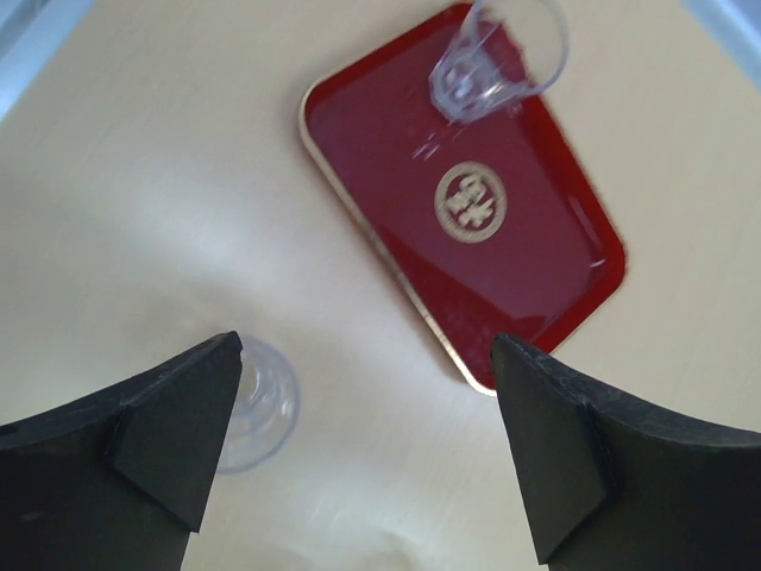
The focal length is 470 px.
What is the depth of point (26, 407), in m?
0.243
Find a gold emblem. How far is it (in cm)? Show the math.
Position in the image: (471, 199)
Edge pixels: (471, 162), (471, 243)
Size in the image = 243 - 162 = 81 px
Physical size: about 5.7 cm
Distance = focal length * physical size / size in the image = 470 * 5.7 / 81 = 33.1 cm
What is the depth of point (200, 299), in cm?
27.1
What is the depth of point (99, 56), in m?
0.254
